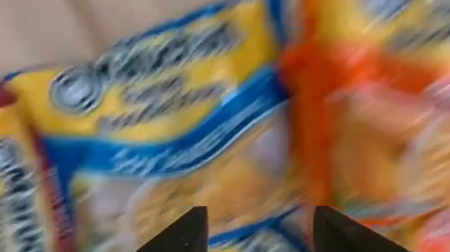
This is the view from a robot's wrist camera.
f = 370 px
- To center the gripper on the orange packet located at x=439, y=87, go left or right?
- Right.
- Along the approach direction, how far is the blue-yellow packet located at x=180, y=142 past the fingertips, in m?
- Roughly 0.084 meters.
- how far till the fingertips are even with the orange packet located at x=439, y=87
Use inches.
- Roughly 2.1 inches.
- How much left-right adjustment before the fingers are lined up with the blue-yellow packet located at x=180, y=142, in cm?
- Left 3.9 centimeters.
